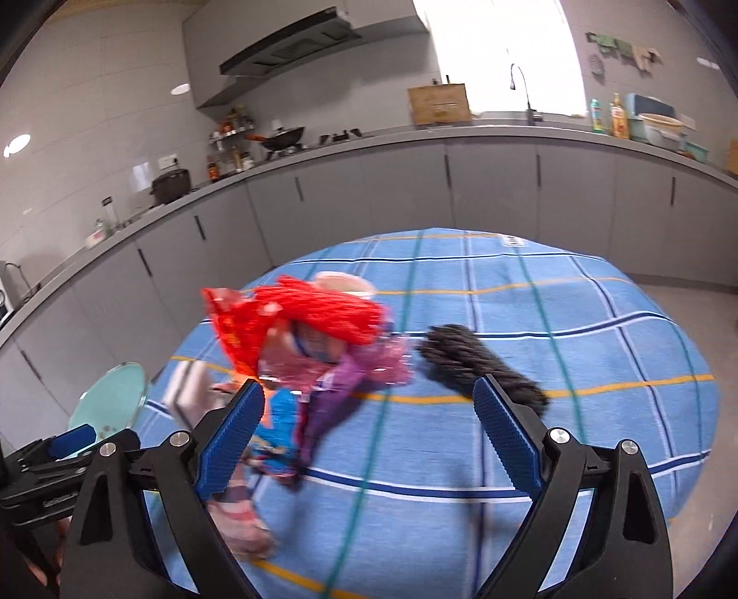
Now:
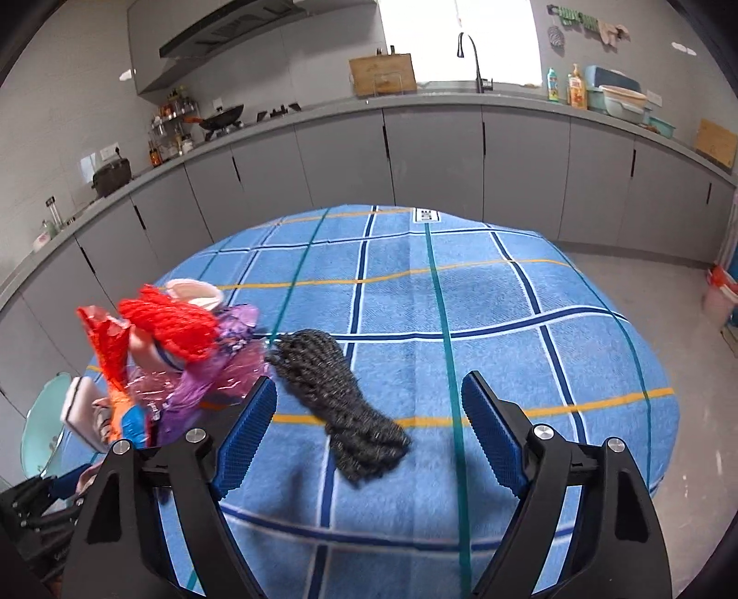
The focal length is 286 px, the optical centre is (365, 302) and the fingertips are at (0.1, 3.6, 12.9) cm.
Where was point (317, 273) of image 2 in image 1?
[429, 284]
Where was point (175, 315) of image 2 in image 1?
[341, 301]
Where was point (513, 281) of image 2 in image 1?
[594, 294]
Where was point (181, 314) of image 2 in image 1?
[347, 302]
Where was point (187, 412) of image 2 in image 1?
[346, 393]
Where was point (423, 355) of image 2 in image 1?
[536, 348]
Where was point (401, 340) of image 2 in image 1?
[517, 338]
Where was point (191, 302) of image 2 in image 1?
[342, 295]
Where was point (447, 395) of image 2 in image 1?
[562, 375]
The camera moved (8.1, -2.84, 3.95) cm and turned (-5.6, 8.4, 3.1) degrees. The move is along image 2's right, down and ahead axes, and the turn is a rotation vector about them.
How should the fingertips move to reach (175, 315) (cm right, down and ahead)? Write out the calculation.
In image 1: (341, 301)
Lens distortion: too large to triangulate
Depth ≈ 16.5 cm
Right of the camera ≈ -13.1 cm
Down from the camera ≈ 0.9 cm
Offset = (right, down, depth) - fingertips = (-13.1, 0.9, 16.5) - (0.1, 3.6, 12.9) = (-13.2, -2.7, 3.6) cm
If I closed now, would that point be between the fingertips? no
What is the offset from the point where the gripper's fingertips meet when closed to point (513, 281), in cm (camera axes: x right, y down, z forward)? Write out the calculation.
In image 1: (594, 294)
Lens distortion: too large to triangulate
Depth ≈ 23.3 cm
Right of the camera ≈ 13.4 cm
Down from the camera ≈ -1.9 cm
Offset = (right, down, depth) - fingertips = (13.4, -1.9, 23.3) - (0.1, 3.6, 12.9) = (13.3, -5.5, 10.4) cm
If I closed now, would that point be between the fingertips? no
